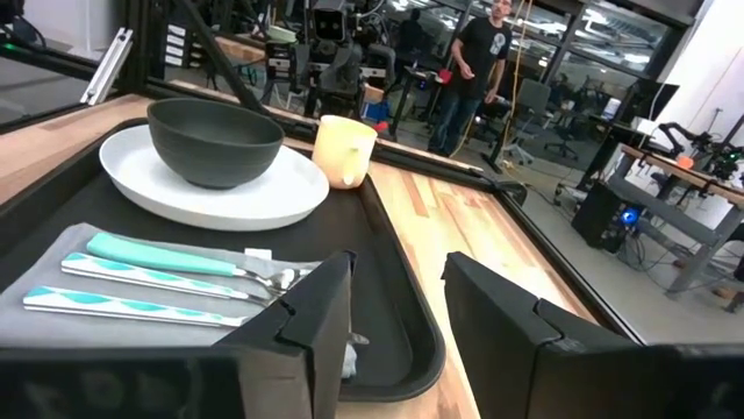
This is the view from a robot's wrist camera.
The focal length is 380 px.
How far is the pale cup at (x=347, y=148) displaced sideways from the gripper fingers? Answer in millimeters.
41 left
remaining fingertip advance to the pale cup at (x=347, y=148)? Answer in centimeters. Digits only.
42.7
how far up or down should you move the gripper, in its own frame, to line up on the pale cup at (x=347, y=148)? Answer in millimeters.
51 down
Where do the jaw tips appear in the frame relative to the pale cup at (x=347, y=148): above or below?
below
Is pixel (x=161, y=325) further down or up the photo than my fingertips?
down
